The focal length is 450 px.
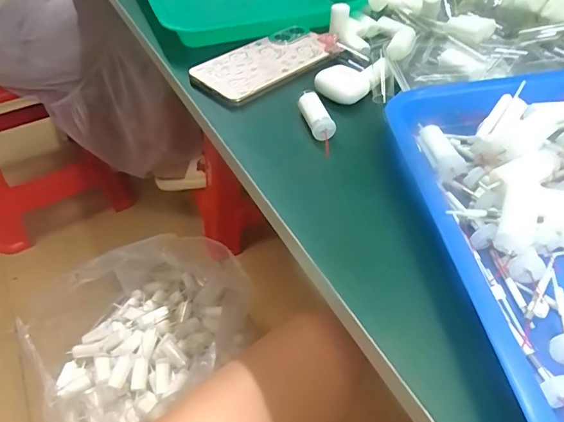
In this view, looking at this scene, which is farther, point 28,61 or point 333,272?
point 28,61

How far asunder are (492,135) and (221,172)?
839mm

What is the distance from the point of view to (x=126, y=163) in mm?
1132

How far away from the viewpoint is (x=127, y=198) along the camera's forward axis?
49.18 inches

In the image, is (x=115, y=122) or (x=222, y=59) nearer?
(x=222, y=59)

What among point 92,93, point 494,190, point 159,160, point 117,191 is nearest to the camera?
point 494,190

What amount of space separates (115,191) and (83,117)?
27.2cm

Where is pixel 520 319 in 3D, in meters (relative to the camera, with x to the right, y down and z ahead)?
(0.146, 0.066, 0.273)

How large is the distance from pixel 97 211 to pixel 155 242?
0.726m

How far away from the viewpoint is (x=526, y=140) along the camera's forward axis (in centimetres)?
33.9

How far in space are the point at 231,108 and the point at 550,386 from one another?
33.0cm

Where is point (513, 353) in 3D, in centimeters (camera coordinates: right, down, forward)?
(13.0, 8.0, 25.1)

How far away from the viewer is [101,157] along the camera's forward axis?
1.120m

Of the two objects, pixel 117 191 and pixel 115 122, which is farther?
pixel 117 191

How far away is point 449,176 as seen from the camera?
1.147ft

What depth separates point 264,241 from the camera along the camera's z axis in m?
1.226

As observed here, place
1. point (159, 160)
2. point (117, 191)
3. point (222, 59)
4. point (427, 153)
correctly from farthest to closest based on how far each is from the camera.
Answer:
1. point (117, 191)
2. point (159, 160)
3. point (222, 59)
4. point (427, 153)

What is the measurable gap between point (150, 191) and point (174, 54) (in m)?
0.718

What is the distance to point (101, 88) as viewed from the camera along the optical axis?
0.952 m

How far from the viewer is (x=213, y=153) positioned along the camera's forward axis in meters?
1.099

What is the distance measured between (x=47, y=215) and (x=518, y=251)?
1.324 meters

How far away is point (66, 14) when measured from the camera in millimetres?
804

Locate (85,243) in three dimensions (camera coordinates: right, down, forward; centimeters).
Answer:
(-50.4, 8.3, 114.8)
